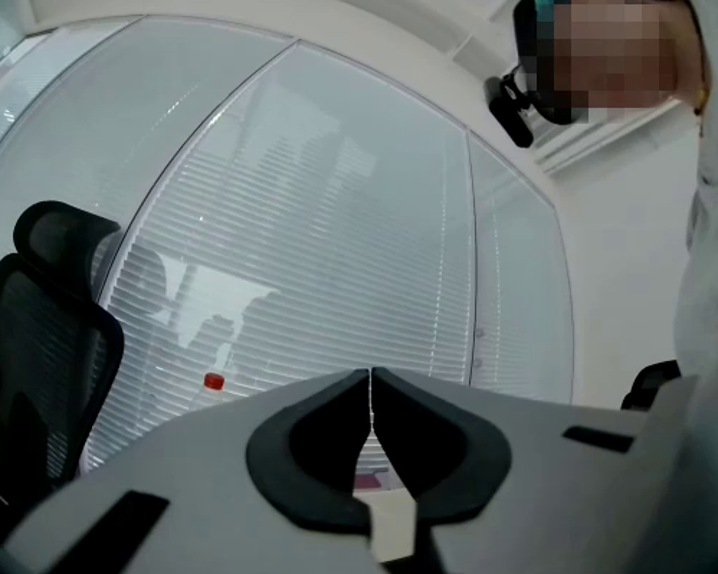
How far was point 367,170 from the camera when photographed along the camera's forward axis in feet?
2.300

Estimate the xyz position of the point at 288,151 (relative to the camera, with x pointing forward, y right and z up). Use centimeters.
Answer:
(60.3, -23.0, 42.7)

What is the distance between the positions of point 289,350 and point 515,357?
3.030ft

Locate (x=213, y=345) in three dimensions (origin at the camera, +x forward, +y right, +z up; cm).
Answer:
(45.6, -33.9, -14.2)

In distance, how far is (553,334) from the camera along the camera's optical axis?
984 millimetres

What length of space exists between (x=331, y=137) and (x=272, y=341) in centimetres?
69.5

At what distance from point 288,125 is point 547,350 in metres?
1.597

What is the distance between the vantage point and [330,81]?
2.377 ft

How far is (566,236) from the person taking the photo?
132.4 cm

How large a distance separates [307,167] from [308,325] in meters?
0.480

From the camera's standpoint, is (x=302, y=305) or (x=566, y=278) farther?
(x=566, y=278)

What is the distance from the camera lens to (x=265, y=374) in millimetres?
487

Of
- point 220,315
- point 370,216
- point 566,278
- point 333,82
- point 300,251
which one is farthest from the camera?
point 566,278

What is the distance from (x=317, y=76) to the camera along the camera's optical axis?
0.703 meters

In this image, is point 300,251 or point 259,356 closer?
point 259,356

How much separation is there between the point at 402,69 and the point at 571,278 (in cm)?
187.7

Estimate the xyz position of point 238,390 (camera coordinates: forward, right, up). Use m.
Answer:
(0.457, -0.283, -0.246)

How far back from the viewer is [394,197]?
0.722 metres

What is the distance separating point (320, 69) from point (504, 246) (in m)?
1.228

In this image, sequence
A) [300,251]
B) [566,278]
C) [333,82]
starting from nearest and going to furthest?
[300,251] → [333,82] → [566,278]

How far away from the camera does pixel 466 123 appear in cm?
105.3

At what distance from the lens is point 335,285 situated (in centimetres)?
59.1
